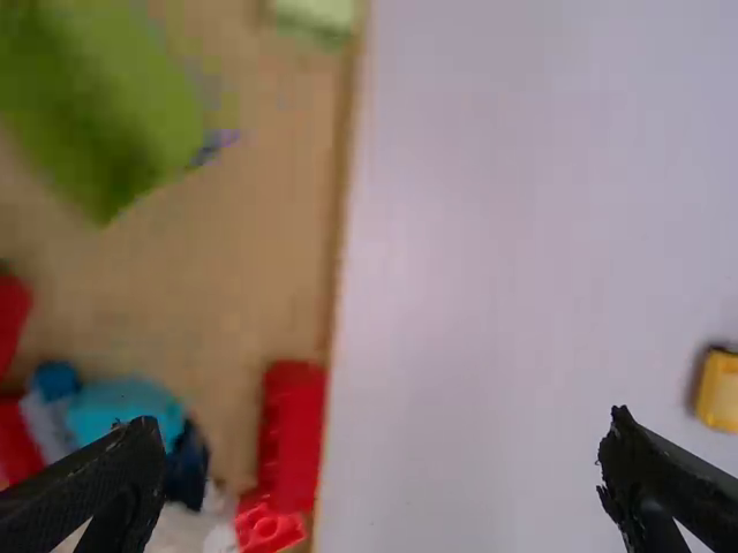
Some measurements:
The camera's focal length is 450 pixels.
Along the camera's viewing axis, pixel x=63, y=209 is 7 inches out.
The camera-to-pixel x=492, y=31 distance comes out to 9 inches.
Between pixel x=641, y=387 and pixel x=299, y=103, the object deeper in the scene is pixel x=641, y=387.
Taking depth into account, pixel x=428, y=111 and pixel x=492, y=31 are 2 inches apart.
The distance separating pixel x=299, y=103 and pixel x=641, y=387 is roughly 12 inches.
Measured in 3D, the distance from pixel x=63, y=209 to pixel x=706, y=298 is 16 inches.
